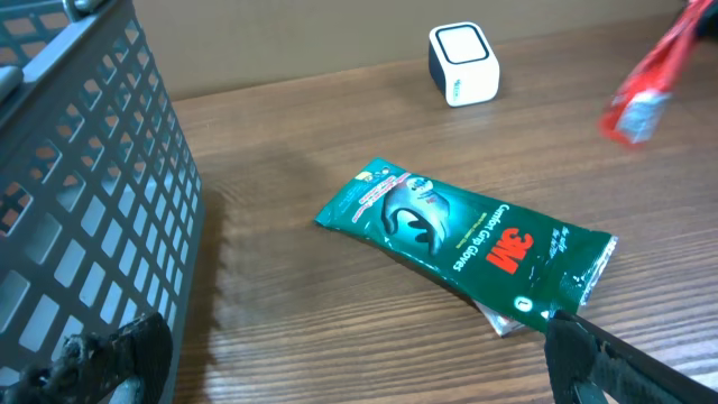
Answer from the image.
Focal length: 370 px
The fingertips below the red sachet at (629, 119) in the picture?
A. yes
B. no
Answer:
A
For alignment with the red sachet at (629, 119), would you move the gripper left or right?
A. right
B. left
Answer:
A
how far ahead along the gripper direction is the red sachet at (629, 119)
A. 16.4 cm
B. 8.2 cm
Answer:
A
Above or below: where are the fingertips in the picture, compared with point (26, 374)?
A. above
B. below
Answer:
A
